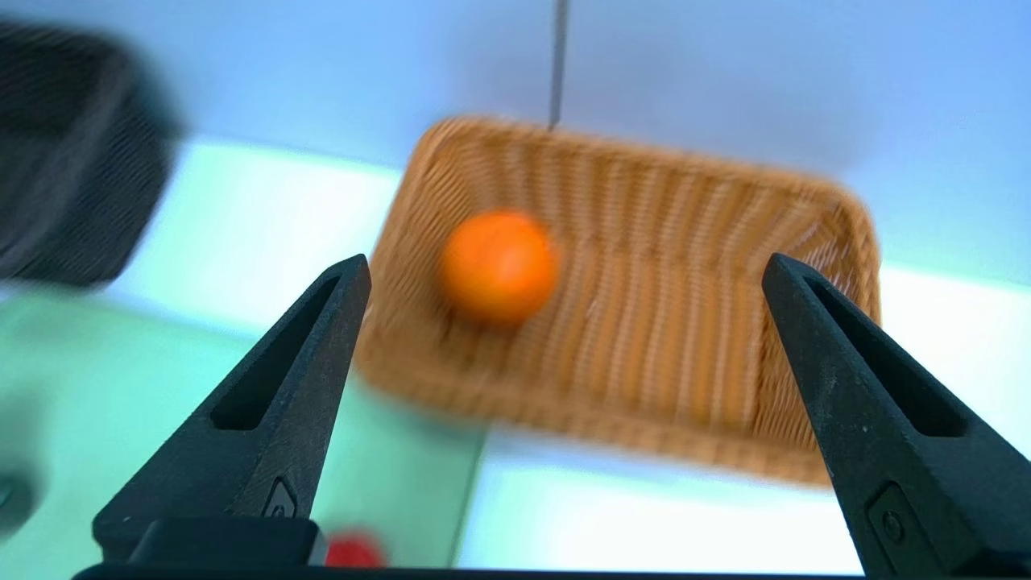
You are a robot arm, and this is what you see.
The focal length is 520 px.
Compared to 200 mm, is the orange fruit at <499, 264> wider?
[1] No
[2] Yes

1

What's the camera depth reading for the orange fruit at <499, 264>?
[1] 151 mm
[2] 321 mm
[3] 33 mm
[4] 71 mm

2

